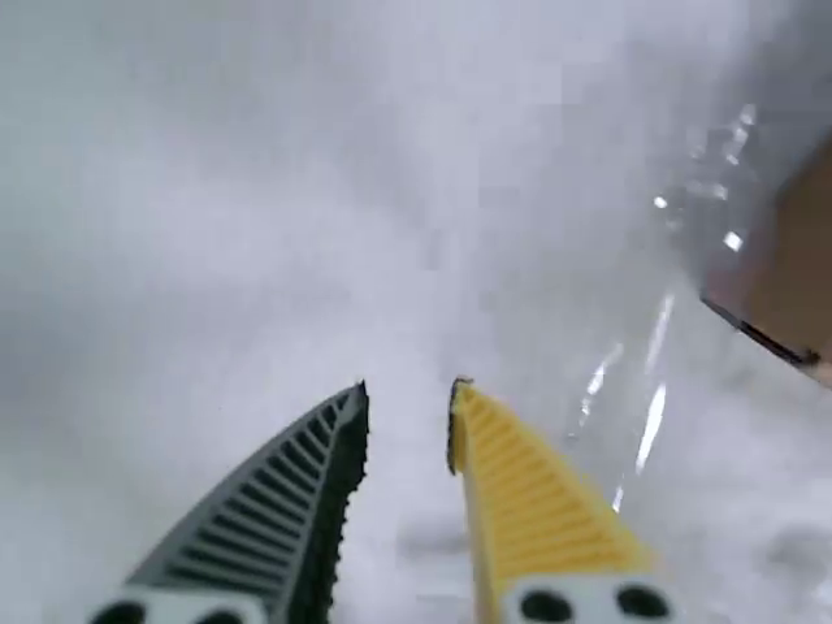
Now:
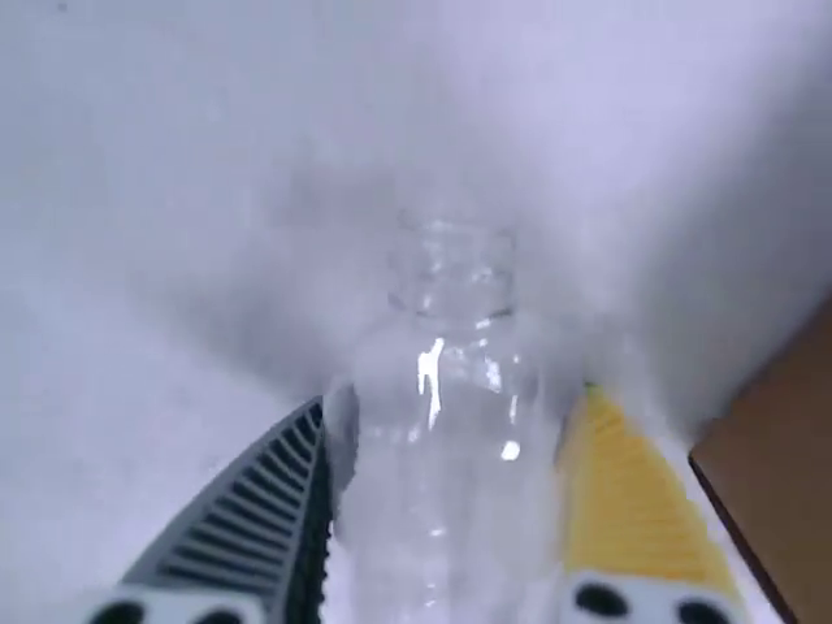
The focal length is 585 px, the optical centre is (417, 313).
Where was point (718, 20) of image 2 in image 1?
out of view
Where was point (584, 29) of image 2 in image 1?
out of view
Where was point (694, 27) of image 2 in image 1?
out of view
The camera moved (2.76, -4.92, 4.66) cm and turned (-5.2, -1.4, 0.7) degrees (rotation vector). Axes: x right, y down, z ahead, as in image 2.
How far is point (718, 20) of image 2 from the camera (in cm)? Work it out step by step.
In image 1: out of view, so can't triangulate
Depth ≈ 9.5 cm
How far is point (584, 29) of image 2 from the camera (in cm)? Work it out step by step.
In image 1: out of view, so can't triangulate
Depth ≈ 9.6 cm
